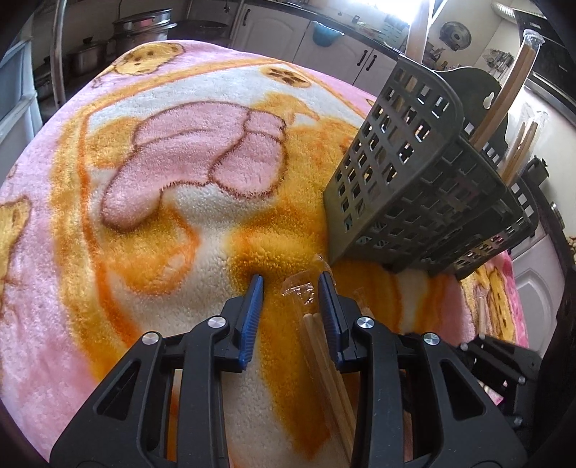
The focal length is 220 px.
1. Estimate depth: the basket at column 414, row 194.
9.0 cm
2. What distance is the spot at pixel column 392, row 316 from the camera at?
13.4 cm
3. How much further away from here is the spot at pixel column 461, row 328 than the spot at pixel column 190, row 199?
2.4 cm
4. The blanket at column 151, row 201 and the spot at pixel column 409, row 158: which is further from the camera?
the blanket at column 151, row 201
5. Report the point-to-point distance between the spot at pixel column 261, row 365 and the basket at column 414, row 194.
10.9 cm
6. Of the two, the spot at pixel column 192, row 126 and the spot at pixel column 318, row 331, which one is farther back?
the spot at pixel column 192, row 126
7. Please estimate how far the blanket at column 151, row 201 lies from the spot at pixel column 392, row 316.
17.5 cm
